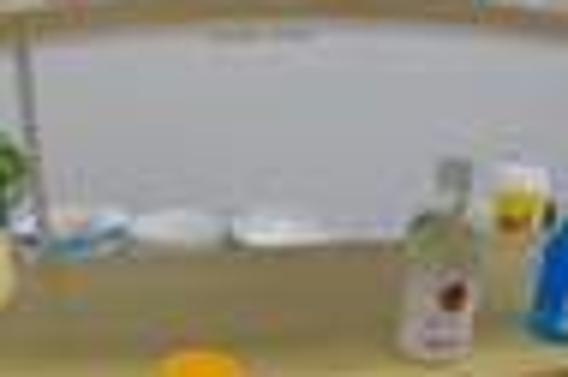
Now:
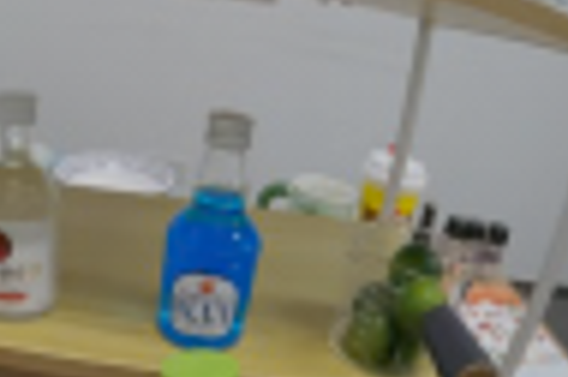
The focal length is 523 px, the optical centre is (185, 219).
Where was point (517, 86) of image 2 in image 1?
[546, 74]
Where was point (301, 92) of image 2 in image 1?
[354, 120]
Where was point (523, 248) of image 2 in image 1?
out of view
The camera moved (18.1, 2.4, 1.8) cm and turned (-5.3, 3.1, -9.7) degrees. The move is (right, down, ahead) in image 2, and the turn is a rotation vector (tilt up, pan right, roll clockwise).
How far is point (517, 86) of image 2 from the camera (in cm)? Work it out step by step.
Match in image 1: (546, 74)
Lens distortion: too large to triangulate
Depth by eye ~ 188.2 cm
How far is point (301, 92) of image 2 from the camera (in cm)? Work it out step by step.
Match in image 1: (354, 120)
Lens distortion: too large to triangulate
Depth by eye ~ 194.4 cm
